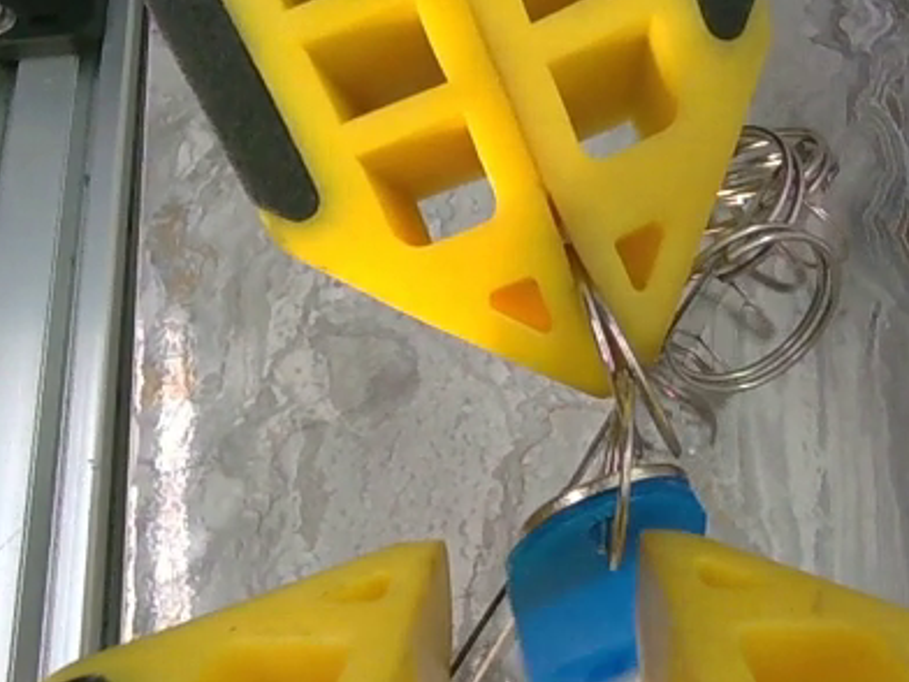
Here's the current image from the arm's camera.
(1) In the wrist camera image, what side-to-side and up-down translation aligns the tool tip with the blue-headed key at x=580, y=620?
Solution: right 0.2 in, down 0.4 in
